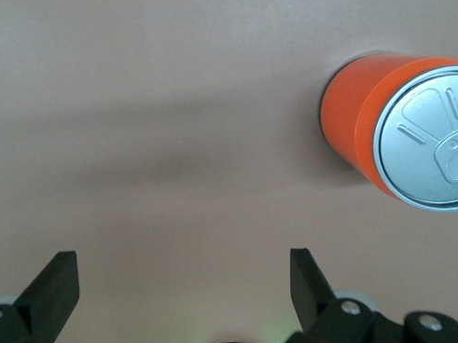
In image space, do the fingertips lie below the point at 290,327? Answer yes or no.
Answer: No
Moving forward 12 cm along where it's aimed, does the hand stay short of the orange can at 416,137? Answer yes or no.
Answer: Yes
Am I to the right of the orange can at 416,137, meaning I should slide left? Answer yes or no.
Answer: No
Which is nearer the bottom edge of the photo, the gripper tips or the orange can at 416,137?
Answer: The gripper tips
